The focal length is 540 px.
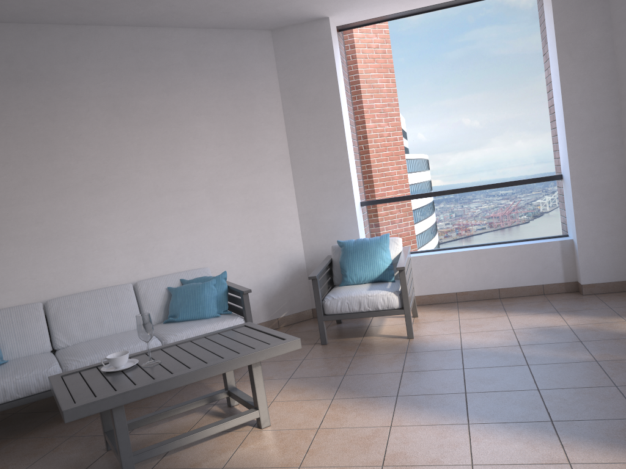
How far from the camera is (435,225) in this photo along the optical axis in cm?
549

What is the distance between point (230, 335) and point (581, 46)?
3.85 m

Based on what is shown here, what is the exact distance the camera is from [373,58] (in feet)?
26.0

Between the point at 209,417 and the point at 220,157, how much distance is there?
8.22ft

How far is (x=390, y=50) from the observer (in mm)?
8085

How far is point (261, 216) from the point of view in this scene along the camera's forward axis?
5.25 metres

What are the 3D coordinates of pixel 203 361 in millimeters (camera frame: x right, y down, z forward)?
(-594, 690, 2936)

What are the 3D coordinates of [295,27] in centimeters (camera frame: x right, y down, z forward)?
(-17, -200, 525)

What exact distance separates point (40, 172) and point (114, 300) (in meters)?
1.16

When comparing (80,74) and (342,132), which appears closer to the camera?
(80,74)

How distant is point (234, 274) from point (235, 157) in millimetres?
1107

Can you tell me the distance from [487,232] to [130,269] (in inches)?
133

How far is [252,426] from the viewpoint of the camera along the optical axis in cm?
314

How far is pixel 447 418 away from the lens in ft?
9.46

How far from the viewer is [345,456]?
2.63m

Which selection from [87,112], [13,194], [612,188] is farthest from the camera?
[612,188]

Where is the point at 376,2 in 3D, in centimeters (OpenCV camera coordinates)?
(58, -212, 495)

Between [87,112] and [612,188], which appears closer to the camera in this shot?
[87,112]

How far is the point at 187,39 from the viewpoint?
4881 millimetres

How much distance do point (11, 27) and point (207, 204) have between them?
2.05 meters

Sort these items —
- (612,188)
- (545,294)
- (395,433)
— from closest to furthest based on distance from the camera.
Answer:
1. (395,433)
2. (612,188)
3. (545,294)

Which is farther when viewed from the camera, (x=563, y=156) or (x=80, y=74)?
(x=563, y=156)

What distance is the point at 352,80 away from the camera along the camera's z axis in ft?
25.6
